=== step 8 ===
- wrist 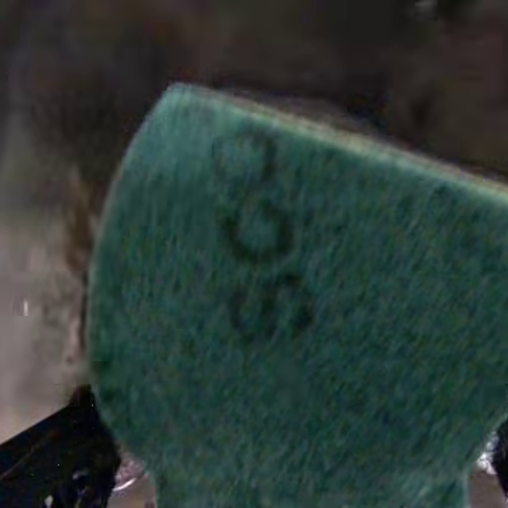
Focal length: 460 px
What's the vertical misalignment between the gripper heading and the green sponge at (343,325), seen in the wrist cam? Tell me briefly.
Jog 3.6 cm up.
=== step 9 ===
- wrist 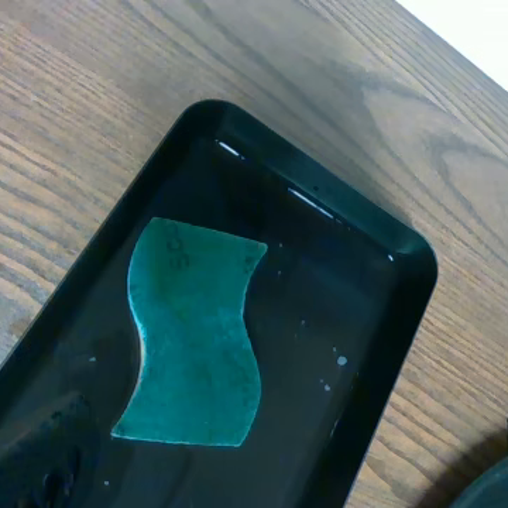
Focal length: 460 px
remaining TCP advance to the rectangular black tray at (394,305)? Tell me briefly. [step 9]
19.8 cm.
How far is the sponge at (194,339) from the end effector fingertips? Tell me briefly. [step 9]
Distance is 16.1 cm.
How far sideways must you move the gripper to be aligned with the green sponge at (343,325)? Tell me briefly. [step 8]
My estimate is 0.6 cm right.
